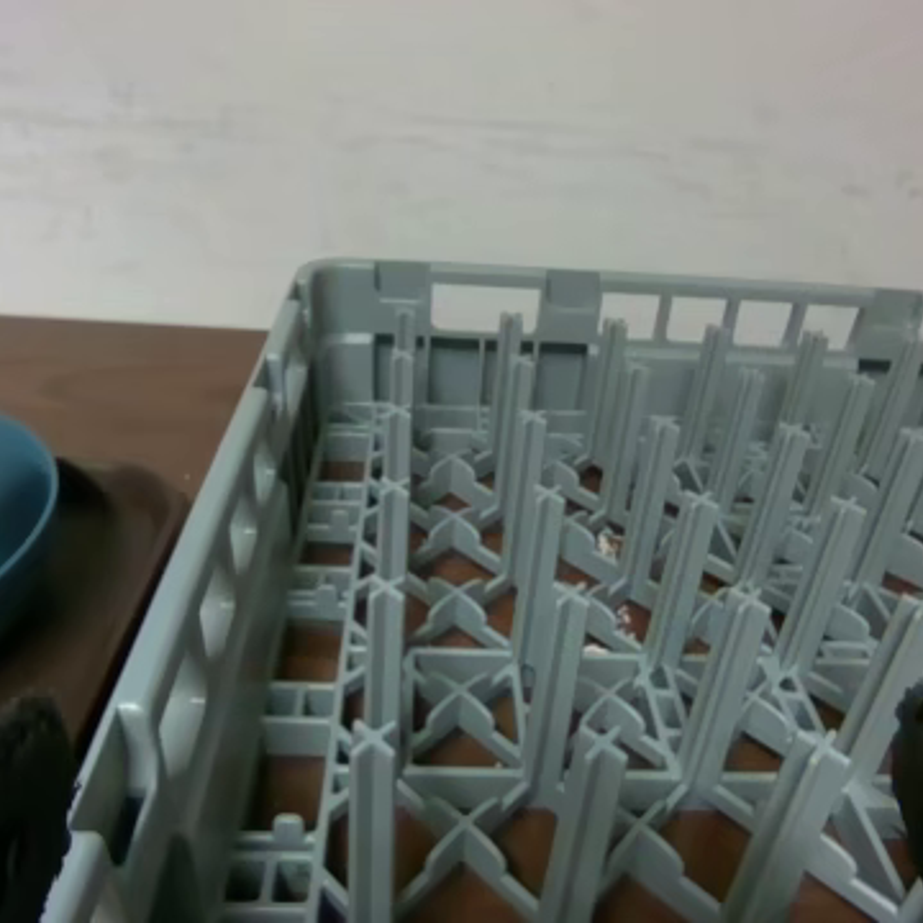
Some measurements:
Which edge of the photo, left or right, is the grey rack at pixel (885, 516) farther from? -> Left
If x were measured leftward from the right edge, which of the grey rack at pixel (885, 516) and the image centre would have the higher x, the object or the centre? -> The centre
